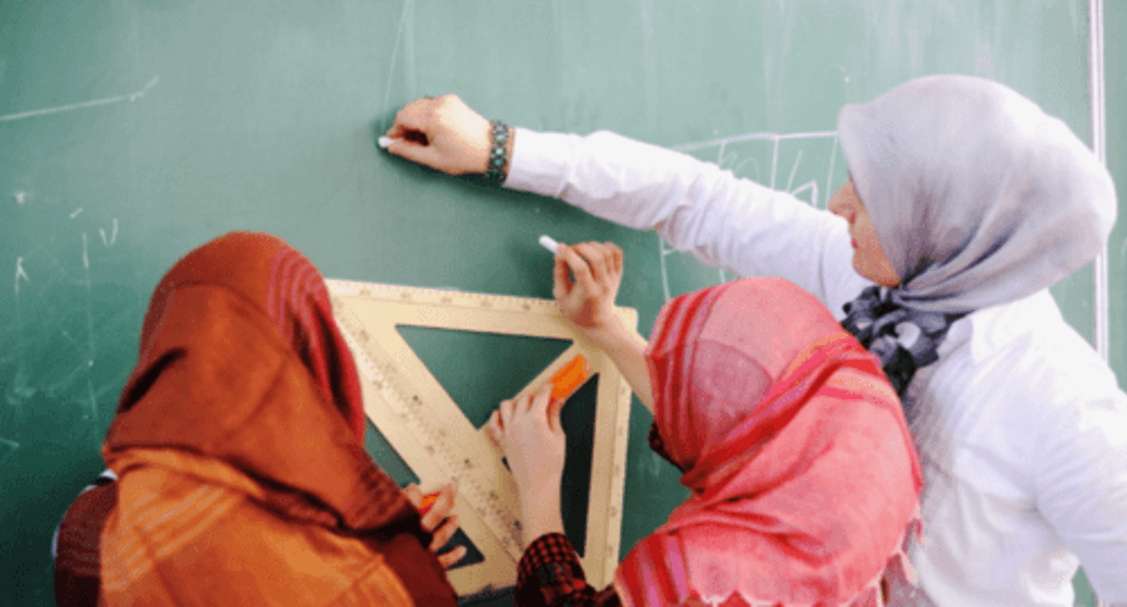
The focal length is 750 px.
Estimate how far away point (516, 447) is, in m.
0.902
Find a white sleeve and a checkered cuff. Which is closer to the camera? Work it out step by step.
White sleeve: pixel (691, 210), depth ≈ 95.5 cm
Checkered cuff: pixel (548, 558), depth ≈ 75.2 cm
Comparison: 75.2 < 95.5
Closer: checkered cuff
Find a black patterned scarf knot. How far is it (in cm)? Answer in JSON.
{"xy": [896, 333], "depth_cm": 79.1}
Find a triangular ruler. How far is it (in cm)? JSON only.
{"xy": [470, 444], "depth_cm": 90.5}
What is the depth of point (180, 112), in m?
0.738
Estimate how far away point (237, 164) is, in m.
0.766
